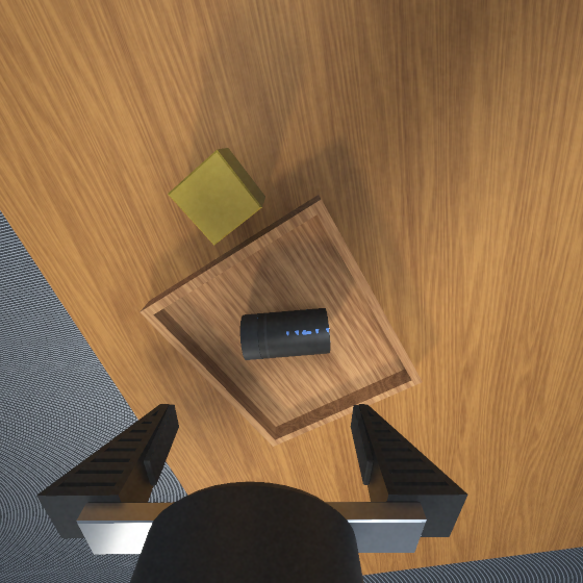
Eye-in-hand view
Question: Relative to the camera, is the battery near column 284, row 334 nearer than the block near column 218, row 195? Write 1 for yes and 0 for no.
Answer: 0

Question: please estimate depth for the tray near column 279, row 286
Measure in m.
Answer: 0.221 meters

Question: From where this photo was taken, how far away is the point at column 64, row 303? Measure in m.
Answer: 0.227 meters

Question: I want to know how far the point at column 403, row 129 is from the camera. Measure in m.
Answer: 0.179 meters

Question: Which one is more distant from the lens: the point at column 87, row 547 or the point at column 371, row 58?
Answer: The point at column 87, row 547

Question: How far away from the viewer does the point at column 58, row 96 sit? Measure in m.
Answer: 0.168 meters

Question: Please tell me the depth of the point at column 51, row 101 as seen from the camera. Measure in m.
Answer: 0.169 meters

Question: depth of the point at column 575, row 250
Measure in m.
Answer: 0.216 meters

